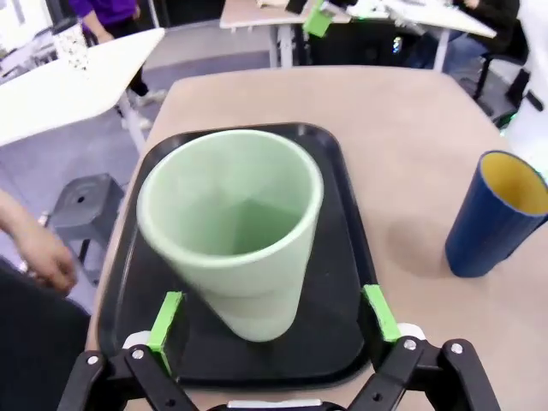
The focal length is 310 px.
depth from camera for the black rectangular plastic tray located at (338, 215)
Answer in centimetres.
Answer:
About 33.3 cm.
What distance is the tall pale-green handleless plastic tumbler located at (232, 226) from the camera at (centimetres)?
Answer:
20.5 cm, roughly.
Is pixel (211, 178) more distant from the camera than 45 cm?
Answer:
no
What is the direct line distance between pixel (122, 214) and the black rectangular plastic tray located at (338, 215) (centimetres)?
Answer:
Just about 25.4 cm.
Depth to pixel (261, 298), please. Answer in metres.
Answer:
Approximately 0.149 m.
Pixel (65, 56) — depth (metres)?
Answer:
0.595 m from the camera.
